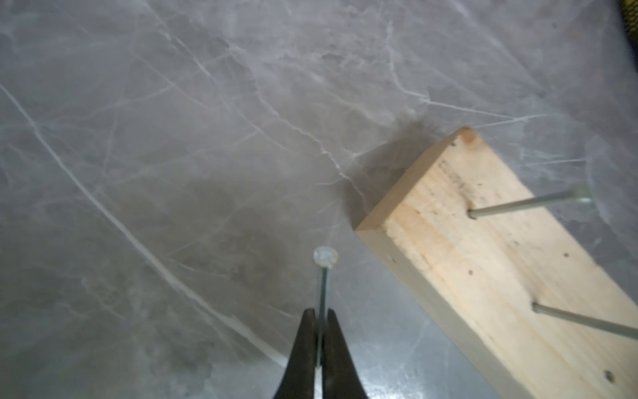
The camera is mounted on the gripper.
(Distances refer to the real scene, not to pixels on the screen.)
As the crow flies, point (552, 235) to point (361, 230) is 0.102 m.
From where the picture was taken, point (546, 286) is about 0.114 m away.
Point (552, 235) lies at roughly 0.121 m from the camera.
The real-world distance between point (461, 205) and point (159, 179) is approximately 0.167 m.
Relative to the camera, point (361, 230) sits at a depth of 0.134 m.
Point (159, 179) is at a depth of 0.131 m.
